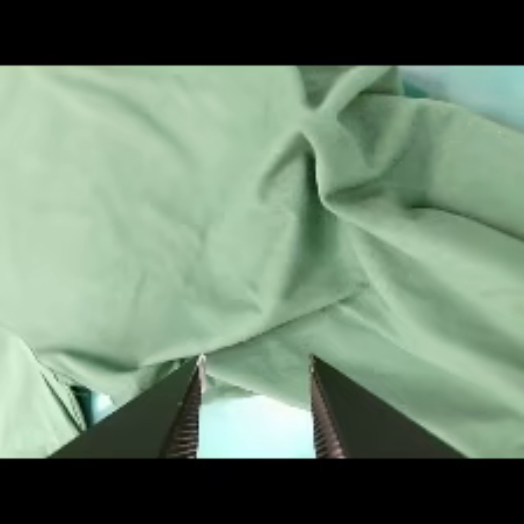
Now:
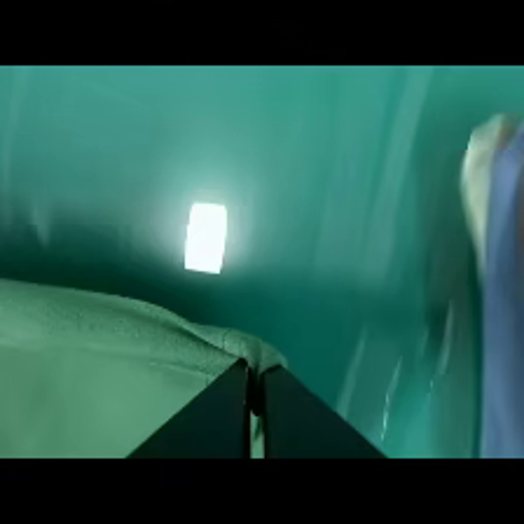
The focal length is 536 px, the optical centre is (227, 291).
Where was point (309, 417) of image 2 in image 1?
on the gripper
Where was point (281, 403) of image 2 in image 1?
on the gripper
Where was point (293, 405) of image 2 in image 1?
on the gripper
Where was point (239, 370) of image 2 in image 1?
on the gripper
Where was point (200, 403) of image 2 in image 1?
on the gripper
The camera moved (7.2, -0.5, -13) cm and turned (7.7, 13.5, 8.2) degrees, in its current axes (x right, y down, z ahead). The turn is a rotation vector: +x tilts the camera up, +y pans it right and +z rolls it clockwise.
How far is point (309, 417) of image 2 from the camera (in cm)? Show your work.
Same point in image 1: it moves with the camera, so can't triangulate
Depth ≈ 12.1 cm
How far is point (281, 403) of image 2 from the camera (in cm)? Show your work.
Same point in image 1: it moves with the camera, so can't triangulate
Depth ≈ 13.1 cm
